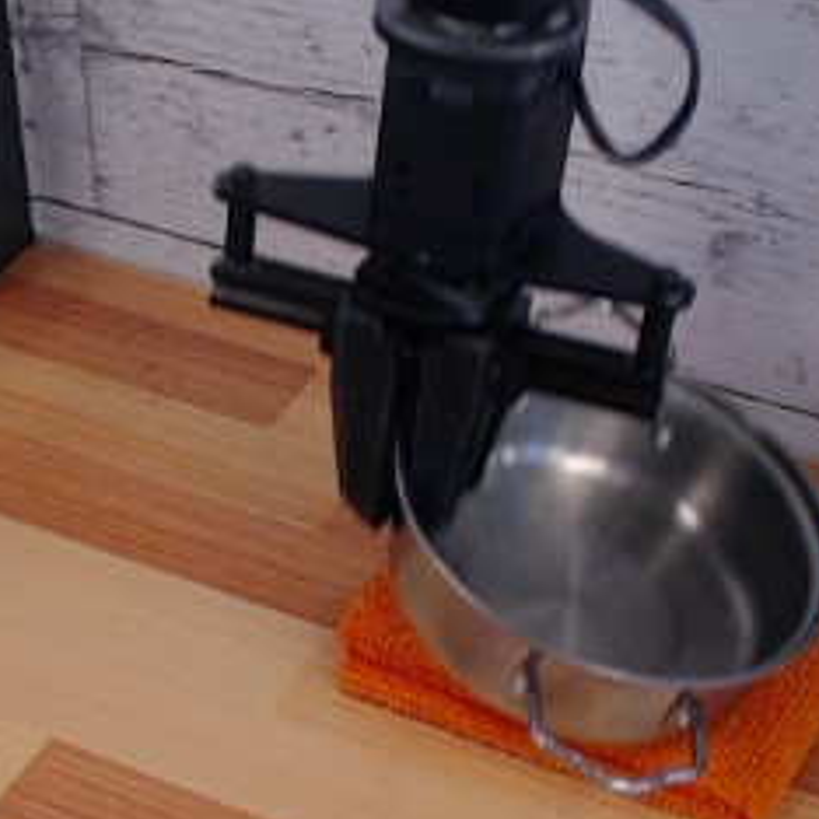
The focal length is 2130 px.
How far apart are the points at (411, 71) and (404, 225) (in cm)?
3.1
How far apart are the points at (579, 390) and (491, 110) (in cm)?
6.2
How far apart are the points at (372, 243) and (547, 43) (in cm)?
5.5
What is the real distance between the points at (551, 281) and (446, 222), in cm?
2.4
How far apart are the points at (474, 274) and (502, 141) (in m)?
0.028
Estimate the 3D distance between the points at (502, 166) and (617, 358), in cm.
4.8
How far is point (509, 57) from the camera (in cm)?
39.2
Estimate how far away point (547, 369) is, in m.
0.437
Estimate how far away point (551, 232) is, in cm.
43.6
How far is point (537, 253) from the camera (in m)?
0.428
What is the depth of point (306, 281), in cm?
45.0
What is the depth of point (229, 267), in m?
0.453
